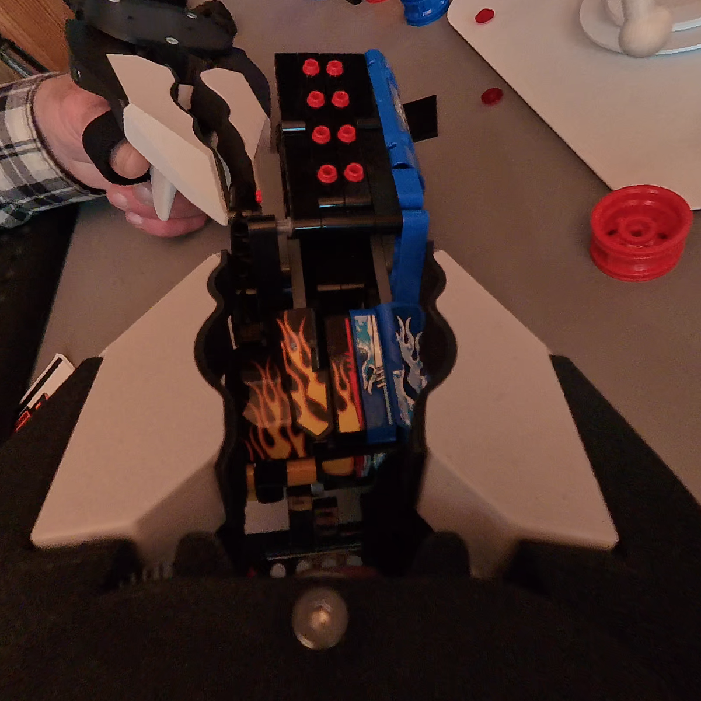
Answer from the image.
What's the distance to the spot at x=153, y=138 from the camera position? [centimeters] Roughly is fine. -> About 17 centimeters from the camera.
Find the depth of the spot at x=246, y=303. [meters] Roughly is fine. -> It's about 0.14 meters away.
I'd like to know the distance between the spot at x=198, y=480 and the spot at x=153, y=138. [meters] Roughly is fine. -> 0.16 meters
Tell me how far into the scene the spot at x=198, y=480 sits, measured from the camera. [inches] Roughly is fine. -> Roughly 3 inches from the viewpoint.
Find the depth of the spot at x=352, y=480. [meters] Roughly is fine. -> Roughly 0.13 meters from the viewpoint.
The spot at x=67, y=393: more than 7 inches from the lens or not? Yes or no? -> no
